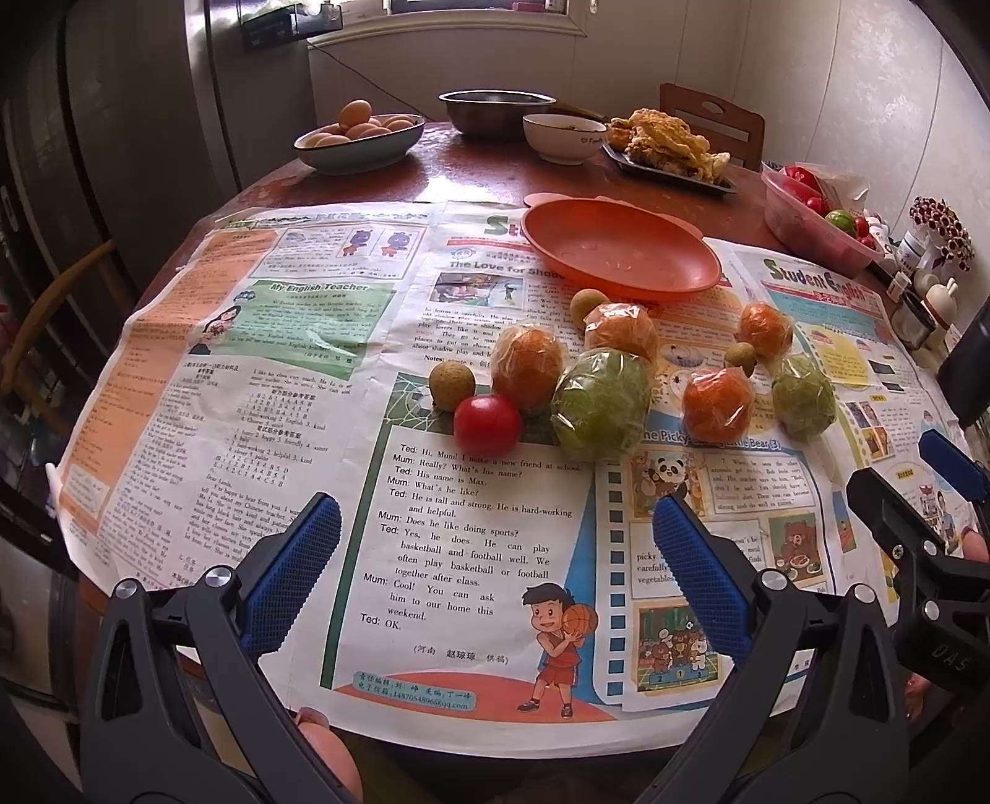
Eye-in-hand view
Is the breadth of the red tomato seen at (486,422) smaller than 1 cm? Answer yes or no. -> no
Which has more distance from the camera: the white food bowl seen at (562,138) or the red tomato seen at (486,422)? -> the white food bowl
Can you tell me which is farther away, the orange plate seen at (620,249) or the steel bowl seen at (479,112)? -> the steel bowl
